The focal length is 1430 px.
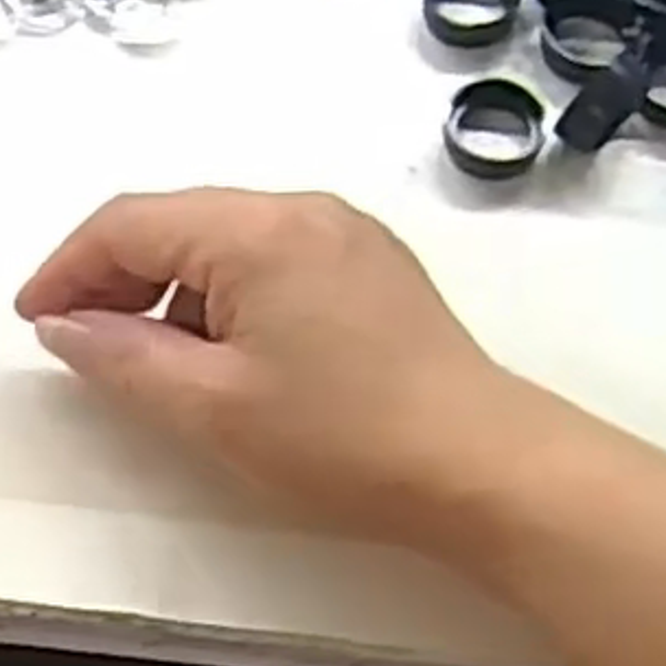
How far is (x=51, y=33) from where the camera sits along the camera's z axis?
1.402 feet

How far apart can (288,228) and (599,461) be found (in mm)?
85

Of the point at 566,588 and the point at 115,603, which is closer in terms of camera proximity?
the point at 566,588

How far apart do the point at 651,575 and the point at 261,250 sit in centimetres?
10.8

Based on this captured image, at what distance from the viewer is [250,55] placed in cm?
42.3

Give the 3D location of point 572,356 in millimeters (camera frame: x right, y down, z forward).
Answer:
(64, 6, 390)

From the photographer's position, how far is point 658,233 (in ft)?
1.31

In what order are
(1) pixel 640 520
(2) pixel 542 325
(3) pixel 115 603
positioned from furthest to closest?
(2) pixel 542 325
(3) pixel 115 603
(1) pixel 640 520

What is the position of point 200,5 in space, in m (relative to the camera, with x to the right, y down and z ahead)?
(-0.040, -0.100, 0.432)

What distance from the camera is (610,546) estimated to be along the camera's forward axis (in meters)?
0.31

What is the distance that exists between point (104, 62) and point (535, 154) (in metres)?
0.13

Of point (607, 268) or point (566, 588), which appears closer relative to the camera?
point (566, 588)

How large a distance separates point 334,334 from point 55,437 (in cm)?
8.5

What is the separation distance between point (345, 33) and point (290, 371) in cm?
15.2

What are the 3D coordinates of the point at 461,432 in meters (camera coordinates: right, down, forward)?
(0.027, 0.021, 0.312)

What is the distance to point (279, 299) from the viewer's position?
0.32 meters

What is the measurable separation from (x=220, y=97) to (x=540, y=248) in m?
0.10

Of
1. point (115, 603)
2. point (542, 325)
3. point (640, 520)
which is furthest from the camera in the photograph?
point (542, 325)

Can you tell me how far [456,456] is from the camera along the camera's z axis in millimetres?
311

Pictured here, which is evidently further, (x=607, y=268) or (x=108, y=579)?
(x=607, y=268)

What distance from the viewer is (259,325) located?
0.32 metres

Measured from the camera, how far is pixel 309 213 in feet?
1.07

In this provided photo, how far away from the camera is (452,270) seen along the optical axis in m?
0.40
